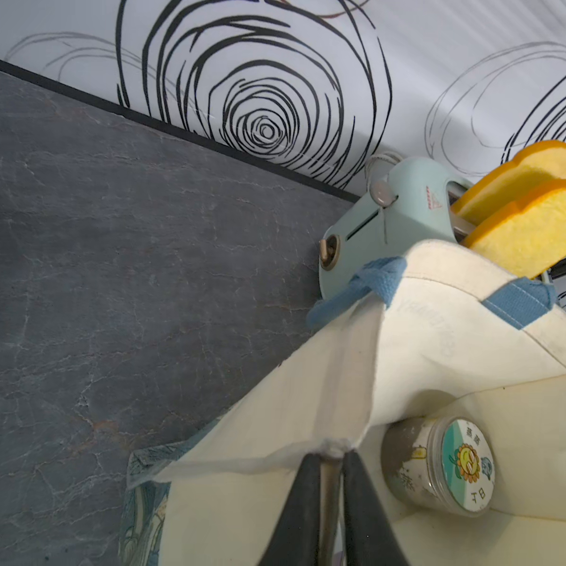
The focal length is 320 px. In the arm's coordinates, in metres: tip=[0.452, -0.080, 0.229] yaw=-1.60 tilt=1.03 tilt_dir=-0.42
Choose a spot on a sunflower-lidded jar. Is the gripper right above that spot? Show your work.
Sunflower-lidded jar: pixel (434, 454)
Spot straight below the gripper: (188, 454)
Gap right in the image: about 0.207 m
Gap up in the image: about -0.003 m
Image right, in the arm's axes = (cos(yaw), sin(yaw)) = (cos(-1.60), sin(-1.60)) = (-0.029, -1.000)
Image up, in the arm's axes = (-sin(yaw), cos(yaw)) = (1.000, -0.029)
Move = gap right * image right + gap up * image up = 0.207 * (-0.029, -1.000) + (-0.003) * (1.000, -0.029) = (-0.009, -0.207) m
Goal = tip + move = (0.452, -0.080) + (-0.009, -0.207) = (0.443, -0.287) m
Length of the move = sqrt((-0.009)^2 + (-0.207)^2) = 0.207 m
Lined up (within 0.02 m)? 0.207 >= 0.02, so no
